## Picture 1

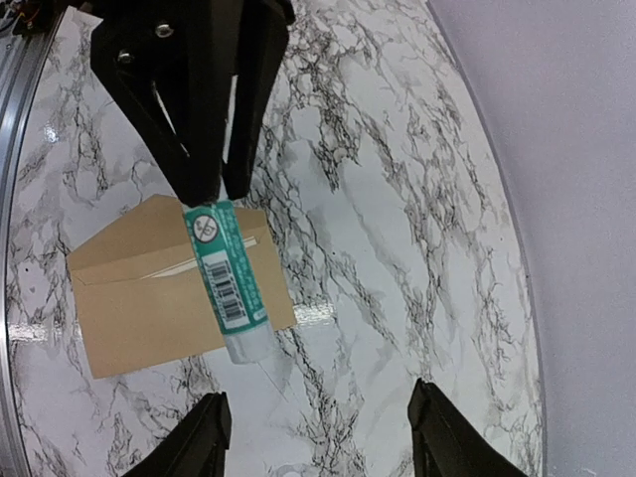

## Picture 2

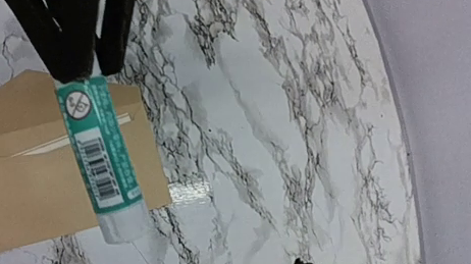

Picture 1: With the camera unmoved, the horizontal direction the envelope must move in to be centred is right.
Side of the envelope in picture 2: left.
